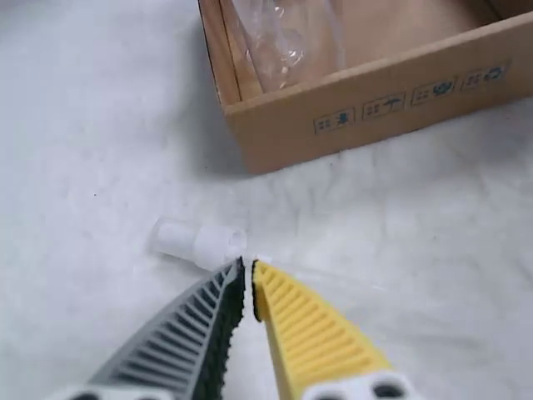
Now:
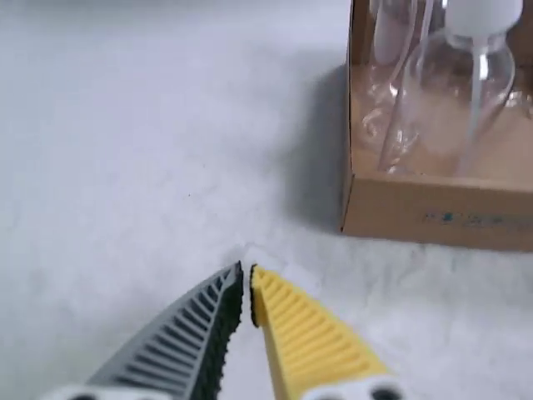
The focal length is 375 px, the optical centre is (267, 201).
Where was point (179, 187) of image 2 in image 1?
[81, 191]
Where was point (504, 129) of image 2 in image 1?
[388, 7]
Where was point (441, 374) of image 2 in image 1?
[388, 272]
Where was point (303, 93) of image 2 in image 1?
[181, 47]
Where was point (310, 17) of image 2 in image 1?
out of view
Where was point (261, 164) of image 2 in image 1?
[158, 135]
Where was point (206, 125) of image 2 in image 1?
[91, 118]
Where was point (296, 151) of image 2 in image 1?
[190, 108]
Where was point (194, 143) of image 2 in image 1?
[84, 141]
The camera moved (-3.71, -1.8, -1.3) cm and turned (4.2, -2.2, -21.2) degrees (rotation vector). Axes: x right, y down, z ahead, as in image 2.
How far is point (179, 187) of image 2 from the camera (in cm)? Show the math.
Same point in image 1: (81, 191)
Lens distortion: small
Without the rotation = (81, 191) rotated by (-4.2, 2.2, 21.2) degrees = (110, 155)
Shift in x = 110 − 179 = -69 px
Pixels from centre = 110 − 267 = -157 px
Depth = (focal length × move right − pixels from centre × move ahead) / shift = (375 × (-3.71) − (-157) × (-1.3)) / (-69) = (-1391.25 − 204.1) / (-69) = -1595.35 / (-69) = 23.1 cm
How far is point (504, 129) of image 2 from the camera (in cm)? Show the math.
Same point in image 1: (388, 7)
Lens distortion: small
Without the rotation = (388, 7) rotated by (-4.2, 2.2, 21.2) degrees = (457, 95)
Shift in x = 457 − 504 = -47 px
Pixels from centre = 457 − 267 = 190 px
Depth = (focal length × move right − pixels from centre × move ahead) / shift = (375 × (-3.71) − 190 × (-1.3)) / (-47) = (-1391.25 − (-247)) / (-47) = -1144.25 / (-47) = 24.3 cm
